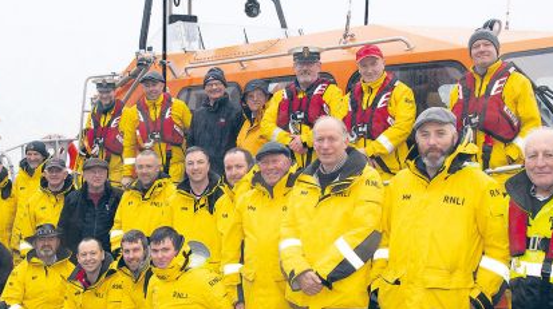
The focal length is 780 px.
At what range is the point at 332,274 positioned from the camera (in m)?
3.75

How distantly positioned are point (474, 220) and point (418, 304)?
0.45 meters

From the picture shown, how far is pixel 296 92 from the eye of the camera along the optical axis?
539cm

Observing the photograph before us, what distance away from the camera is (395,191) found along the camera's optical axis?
378 centimetres

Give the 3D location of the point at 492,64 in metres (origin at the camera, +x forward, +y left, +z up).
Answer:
(4.37, -1.21, 0.50)

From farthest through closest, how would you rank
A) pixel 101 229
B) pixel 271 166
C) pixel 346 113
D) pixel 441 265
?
1. pixel 101 229
2. pixel 346 113
3. pixel 271 166
4. pixel 441 265

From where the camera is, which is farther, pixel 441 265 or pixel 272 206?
pixel 272 206

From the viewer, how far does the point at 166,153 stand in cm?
657

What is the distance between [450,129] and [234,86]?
10.2 ft

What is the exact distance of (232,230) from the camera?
4637 millimetres

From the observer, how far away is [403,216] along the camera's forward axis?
144 inches

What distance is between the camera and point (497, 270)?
3.40m

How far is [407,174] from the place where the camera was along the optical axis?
376cm

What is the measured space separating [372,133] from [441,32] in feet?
3.27

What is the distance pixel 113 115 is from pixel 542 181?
474 centimetres

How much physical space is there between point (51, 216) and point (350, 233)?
3545mm

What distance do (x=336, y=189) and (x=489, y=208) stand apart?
2.56 feet

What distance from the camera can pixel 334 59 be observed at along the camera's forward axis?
563 cm

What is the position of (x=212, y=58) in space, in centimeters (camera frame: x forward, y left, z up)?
(693, 56, 85)

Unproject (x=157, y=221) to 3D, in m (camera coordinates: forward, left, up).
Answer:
(5.55, 0.84, -0.47)

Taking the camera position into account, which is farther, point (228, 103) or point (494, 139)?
point (228, 103)

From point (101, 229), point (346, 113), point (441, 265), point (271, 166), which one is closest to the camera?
point (441, 265)

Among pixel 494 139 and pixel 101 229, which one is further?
pixel 101 229
